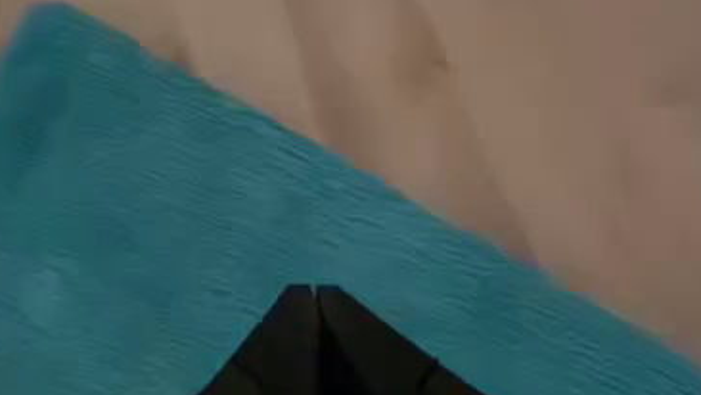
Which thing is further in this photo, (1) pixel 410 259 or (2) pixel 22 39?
(2) pixel 22 39

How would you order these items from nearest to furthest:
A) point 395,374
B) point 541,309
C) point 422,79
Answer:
point 395,374 < point 541,309 < point 422,79

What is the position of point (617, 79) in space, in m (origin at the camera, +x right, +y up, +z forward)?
(0.091, 0.041, 0.229)

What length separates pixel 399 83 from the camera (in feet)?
0.781

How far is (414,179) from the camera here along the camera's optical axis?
0.224 meters

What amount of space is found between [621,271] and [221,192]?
137 millimetres

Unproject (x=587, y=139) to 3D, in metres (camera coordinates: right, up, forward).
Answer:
(0.079, 0.020, 0.223)

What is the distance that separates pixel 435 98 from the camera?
23.4 cm

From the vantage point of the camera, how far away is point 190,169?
0.767 ft

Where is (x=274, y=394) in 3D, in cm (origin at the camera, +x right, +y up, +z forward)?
(-0.8, -2.1, 6.5)

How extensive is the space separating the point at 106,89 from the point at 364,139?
4.42 inches

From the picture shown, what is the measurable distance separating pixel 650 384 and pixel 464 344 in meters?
0.053

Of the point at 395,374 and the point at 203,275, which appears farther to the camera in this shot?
the point at 203,275

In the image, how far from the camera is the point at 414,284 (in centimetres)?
21.0

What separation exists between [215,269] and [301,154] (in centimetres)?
5.3

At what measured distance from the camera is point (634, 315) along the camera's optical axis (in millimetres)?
201

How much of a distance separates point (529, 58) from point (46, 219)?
0.194 meters

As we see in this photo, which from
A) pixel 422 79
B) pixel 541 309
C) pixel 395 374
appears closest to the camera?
pixel 395 374

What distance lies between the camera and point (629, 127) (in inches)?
8.77

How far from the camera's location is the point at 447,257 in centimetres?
21.2

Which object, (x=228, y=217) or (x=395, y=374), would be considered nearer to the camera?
(x=395, y=374)

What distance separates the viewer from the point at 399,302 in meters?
0.208

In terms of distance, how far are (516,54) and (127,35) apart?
0.159 meters
